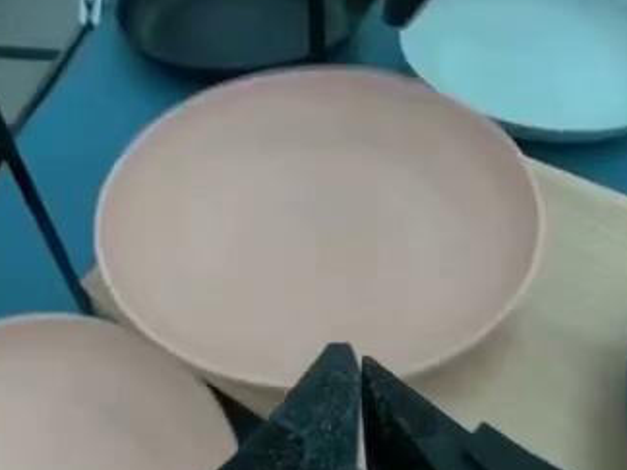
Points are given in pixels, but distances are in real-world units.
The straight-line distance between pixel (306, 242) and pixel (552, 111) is 0.216 metres.
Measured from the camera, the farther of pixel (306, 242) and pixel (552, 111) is pixel (552, 111).
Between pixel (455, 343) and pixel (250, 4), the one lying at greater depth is pixel (250, 4).
